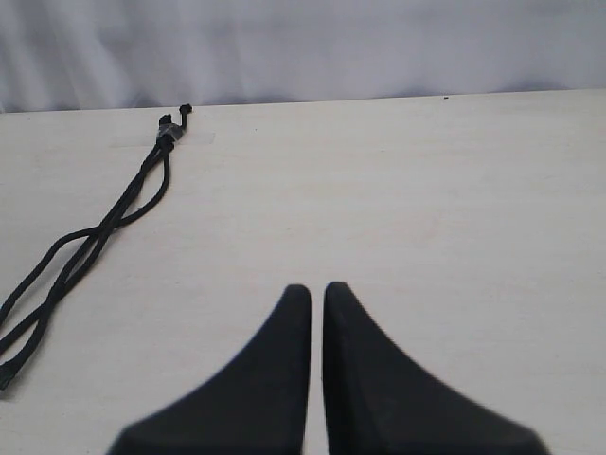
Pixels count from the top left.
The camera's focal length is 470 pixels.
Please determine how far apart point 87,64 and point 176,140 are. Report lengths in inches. Roughly 8.7 inches
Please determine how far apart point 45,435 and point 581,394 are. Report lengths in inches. Roughly 13.1 inches
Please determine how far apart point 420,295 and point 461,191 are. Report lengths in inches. Roughly 6.3 inches
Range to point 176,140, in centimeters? Roughly 62.6 centimeters
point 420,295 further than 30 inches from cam No
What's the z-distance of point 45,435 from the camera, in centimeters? Roughly 29.3 centimeters
